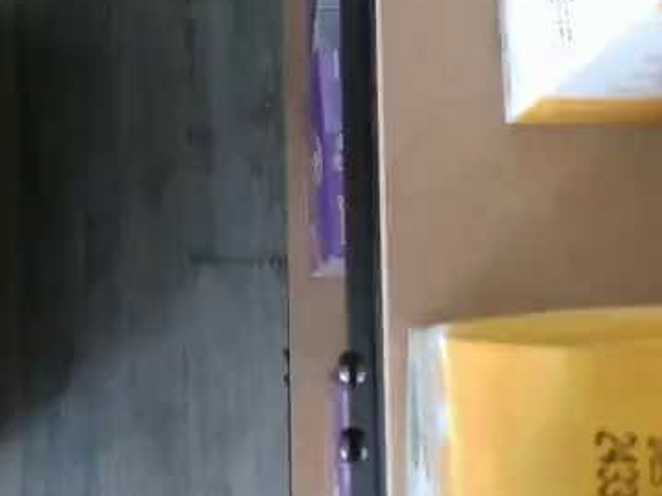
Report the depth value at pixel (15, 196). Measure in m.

0.990

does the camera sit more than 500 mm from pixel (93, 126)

yes

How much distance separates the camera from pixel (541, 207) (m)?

0.259

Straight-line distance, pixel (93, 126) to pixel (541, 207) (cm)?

79.4

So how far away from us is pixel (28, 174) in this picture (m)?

0.993

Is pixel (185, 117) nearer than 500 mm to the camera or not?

no

